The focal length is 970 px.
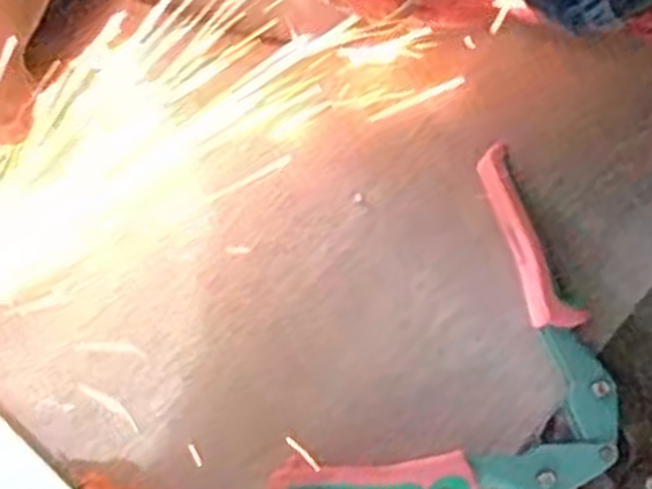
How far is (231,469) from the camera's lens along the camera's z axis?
500 mm

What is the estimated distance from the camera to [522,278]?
20.71 inches

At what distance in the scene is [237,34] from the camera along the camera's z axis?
53.3 cm

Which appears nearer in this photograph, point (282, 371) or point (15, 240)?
point (15, 240)

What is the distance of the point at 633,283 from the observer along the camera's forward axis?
21.49 inches

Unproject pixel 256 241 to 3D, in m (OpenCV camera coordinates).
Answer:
(-0.038, -0.001, 0.535)

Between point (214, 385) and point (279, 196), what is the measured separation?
111mm

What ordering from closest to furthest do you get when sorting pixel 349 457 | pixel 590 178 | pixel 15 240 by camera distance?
pixel 15 240 < pixel 349 457 < pixel 590 178

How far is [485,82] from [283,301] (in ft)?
0.548

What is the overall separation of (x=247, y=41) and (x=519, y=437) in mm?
256

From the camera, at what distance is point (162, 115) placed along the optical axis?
0.509 metres

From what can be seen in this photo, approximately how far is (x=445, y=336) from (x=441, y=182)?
0.086 meters

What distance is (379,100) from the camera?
0.565m

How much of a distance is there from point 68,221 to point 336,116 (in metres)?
0.165

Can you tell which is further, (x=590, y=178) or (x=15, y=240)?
(x=590, y=178)

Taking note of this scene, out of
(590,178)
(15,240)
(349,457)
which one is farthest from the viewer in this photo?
(590,178)

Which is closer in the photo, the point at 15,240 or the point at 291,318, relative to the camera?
the point at 15,240

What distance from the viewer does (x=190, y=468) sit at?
1.636ft

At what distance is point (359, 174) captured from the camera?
1.801 feet

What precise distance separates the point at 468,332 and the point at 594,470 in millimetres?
95

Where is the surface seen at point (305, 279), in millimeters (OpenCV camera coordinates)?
(-11, 19, 532)

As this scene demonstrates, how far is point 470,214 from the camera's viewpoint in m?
0.549

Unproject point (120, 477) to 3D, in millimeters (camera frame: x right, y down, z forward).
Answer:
(-107, 122, 496)
